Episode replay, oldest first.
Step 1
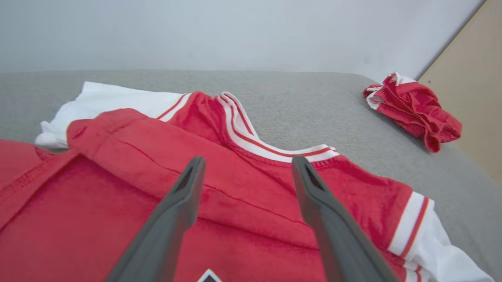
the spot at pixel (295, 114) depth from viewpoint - 31.5 cm.
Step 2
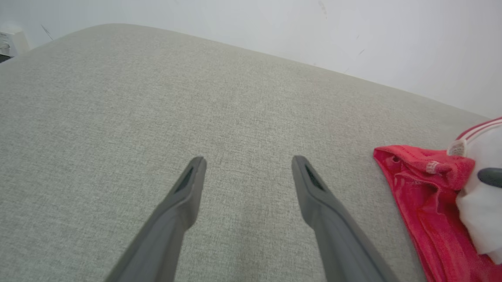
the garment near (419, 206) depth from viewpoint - 17.8 cm.
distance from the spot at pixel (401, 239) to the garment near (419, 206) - 3.1 cm.
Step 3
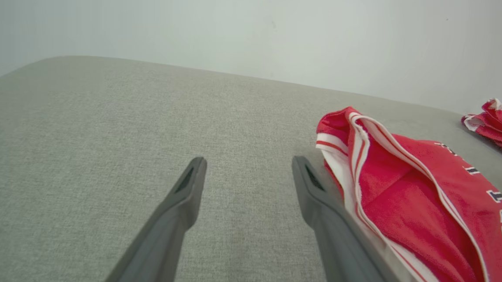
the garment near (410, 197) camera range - 17.0 cm.
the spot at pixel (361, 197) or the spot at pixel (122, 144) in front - The spot at pixel (361, 197).
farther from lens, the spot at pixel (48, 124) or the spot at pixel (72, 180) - The spot at pixel (48, 124).
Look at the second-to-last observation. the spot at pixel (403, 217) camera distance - 18.3 cm.
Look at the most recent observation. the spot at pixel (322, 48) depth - 66.3 cm.
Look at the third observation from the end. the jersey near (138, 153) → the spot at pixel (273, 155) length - 11.3 cm.
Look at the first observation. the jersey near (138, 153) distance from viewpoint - 16.2 cm.
